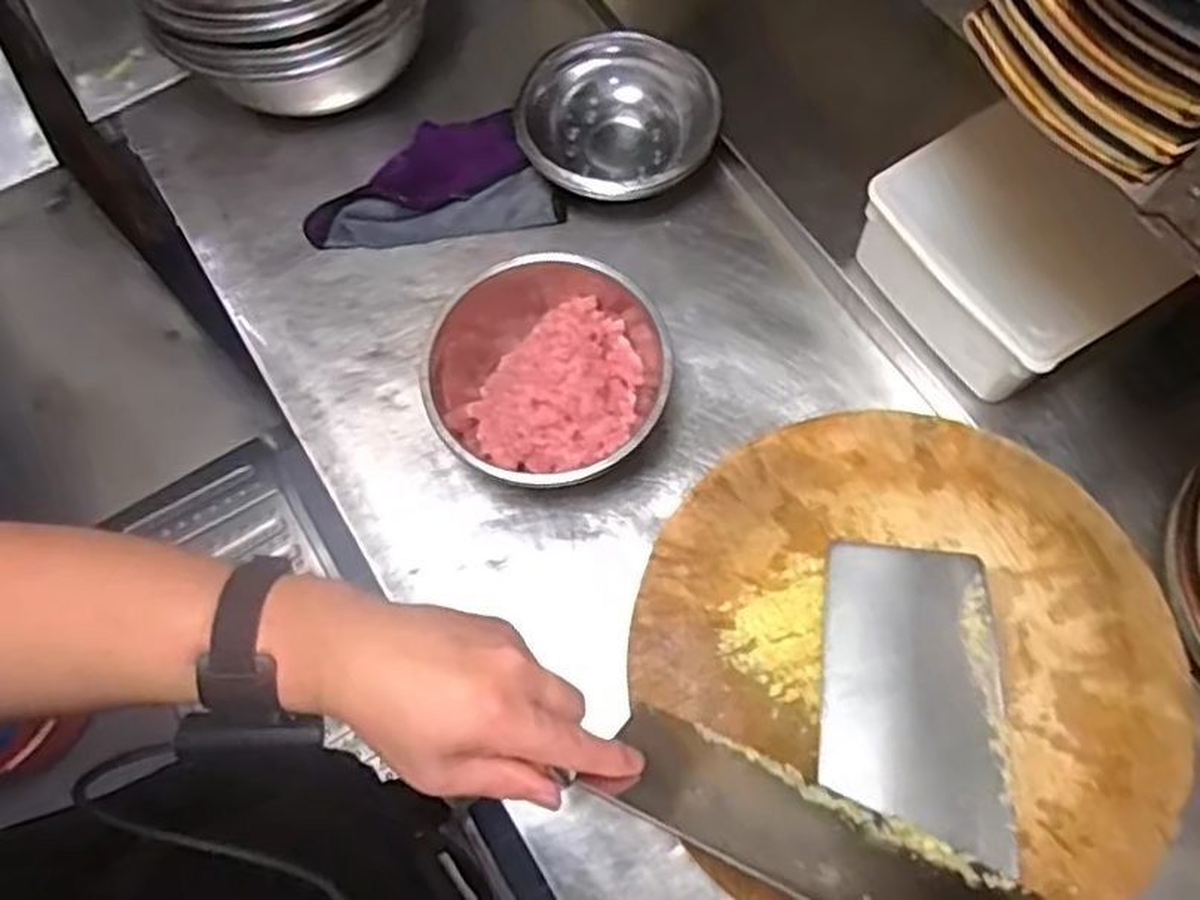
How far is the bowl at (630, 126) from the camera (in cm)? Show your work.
Opposite edges: (513, 116), (721, 116)
True size ≈ 18.8 cm
Apparent size = 721 - 513 = 208 px
Focal length ≈ 870 px
Distance = focal length × true size / apparent size = 870 × 18.8 / 208 = 78.6 cm
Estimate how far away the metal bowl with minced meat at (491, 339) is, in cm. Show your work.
Opposite edges: (420, 371), (673, 370)
True size ≈ 20.4 cm
Apparent size = √((673 - 420)² + (371 - 370)²) = 253 px
Distance = focal length × true size / apparent size = 870 × 20.4 / 253 = 70.2 cm
